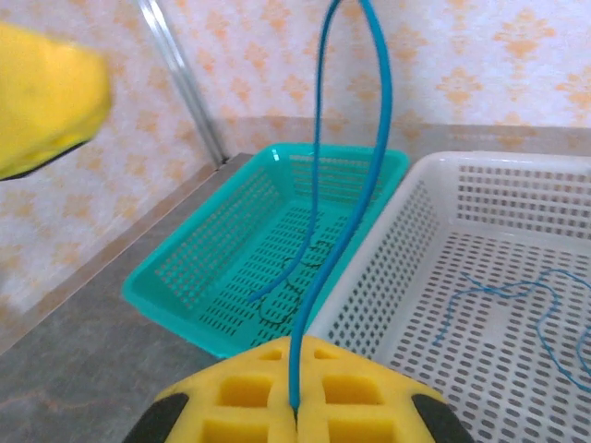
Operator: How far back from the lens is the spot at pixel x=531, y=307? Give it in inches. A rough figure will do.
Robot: That's 15 in.
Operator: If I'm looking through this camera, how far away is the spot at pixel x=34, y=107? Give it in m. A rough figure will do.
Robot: I'd say 0.11 m.
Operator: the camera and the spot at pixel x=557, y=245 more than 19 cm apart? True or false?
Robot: True
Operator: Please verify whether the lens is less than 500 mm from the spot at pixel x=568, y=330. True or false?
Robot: True
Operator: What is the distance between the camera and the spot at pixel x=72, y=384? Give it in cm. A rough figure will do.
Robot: The camera is 49 cm from the spot at pixel x=72, y=384.
